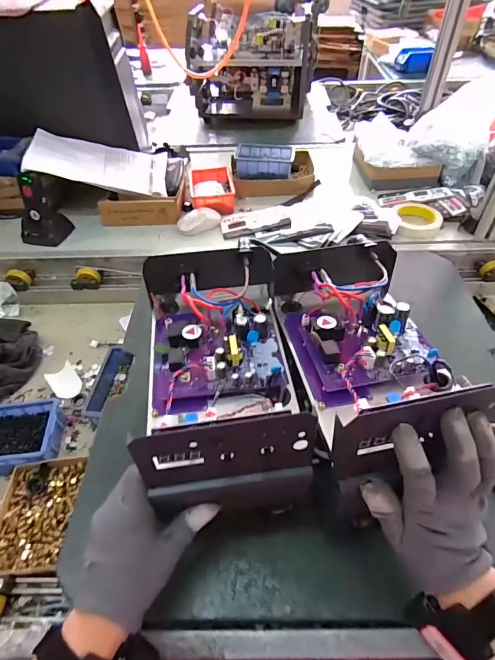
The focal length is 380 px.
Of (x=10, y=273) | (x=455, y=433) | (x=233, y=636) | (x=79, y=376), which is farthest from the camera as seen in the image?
(x=10, y=273)

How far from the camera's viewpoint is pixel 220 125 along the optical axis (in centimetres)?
128.5

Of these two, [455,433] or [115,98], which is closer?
[455,433]

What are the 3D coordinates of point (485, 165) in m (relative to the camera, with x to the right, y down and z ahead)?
(0.556, -0.385, 0.894)

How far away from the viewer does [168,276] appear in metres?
0.458

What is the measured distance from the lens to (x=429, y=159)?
91.8cm

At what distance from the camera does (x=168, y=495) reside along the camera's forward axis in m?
0.344

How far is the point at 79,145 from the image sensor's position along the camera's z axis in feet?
3.013

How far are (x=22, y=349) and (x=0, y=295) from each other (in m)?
0.169

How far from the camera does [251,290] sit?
0.500 m

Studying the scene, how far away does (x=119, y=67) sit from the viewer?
2.863 feet

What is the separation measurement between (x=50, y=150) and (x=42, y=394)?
0.542 meters

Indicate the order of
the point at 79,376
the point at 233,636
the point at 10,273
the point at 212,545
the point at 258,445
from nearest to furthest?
the point at 258,445 < the point at 233,636 < the point at 212,545 < the point at 79,376 < the point at 10,273

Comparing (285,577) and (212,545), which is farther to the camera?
(212,545)

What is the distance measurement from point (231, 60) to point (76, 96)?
0.528 m

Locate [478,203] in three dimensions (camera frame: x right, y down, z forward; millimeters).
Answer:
(498, -272, 825)

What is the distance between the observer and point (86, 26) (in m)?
0.796

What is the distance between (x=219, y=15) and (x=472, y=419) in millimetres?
1698

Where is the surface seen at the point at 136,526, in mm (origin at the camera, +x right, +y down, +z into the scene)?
(-92, 164, 320)

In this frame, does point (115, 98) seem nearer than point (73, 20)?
No

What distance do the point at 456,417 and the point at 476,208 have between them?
0.690 meters

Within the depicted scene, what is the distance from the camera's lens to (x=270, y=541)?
0.429 m

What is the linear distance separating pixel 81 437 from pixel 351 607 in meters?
0.451
